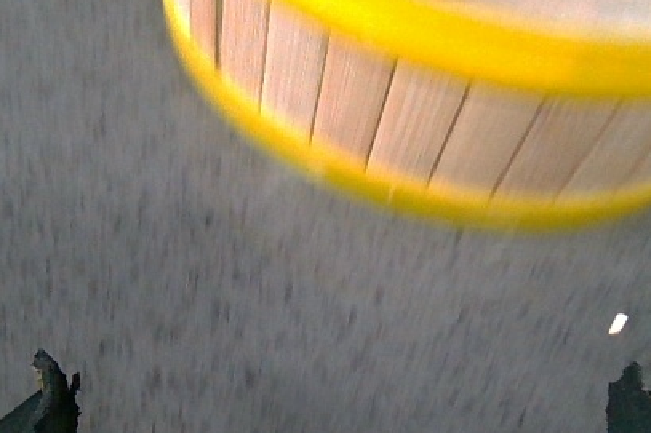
Counting only the direction the gripper points, the round wooden steamer basket at (469,115) is ahead of the jaw tips by 8 centimeters.
Aligning the fingers with the round wooden steamer basket at (469,115), as seen in the wrist camera, takes a vertical move of 2 centimeters up.
The round wooden steamer basket at (469,115) lies to the gripper's right.
